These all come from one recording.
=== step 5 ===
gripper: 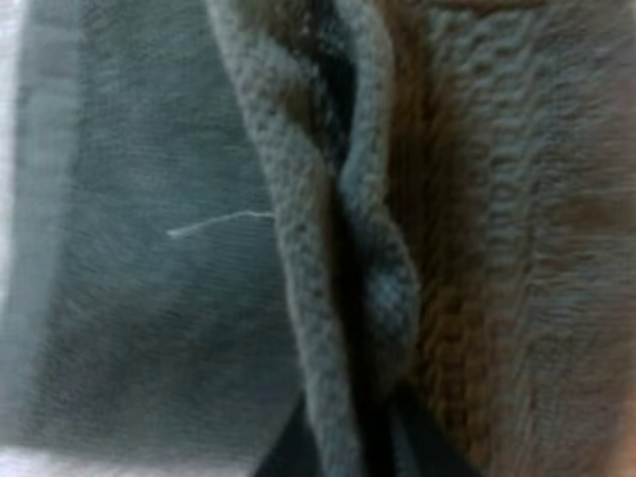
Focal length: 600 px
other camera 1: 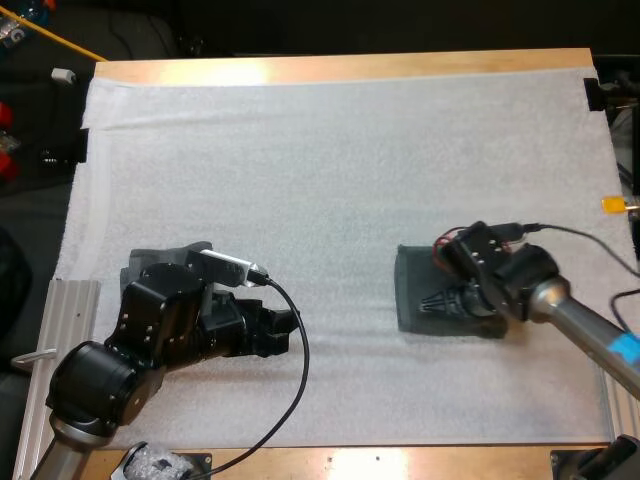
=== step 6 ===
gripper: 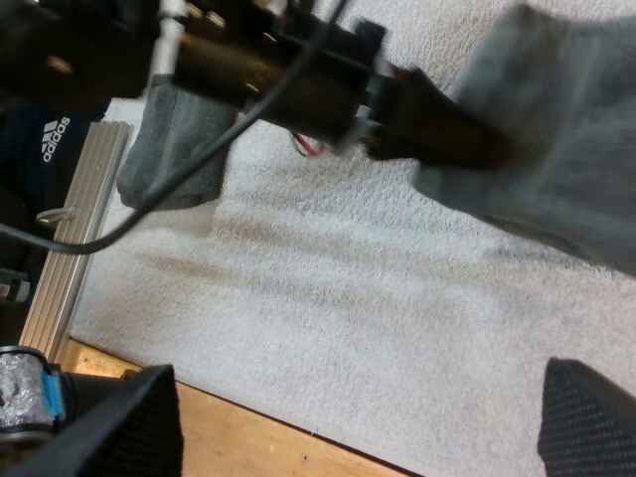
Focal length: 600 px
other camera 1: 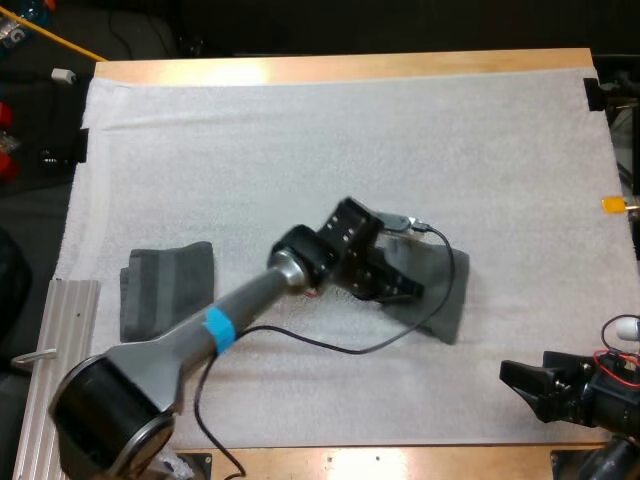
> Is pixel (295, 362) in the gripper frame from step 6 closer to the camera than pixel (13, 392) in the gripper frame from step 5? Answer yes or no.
No
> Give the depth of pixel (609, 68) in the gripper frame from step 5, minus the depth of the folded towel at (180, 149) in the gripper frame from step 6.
-52.2 cm
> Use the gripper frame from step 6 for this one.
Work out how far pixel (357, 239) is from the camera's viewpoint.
Around 48.7 cm
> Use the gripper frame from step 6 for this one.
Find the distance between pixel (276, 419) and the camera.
Around 50.9 cm
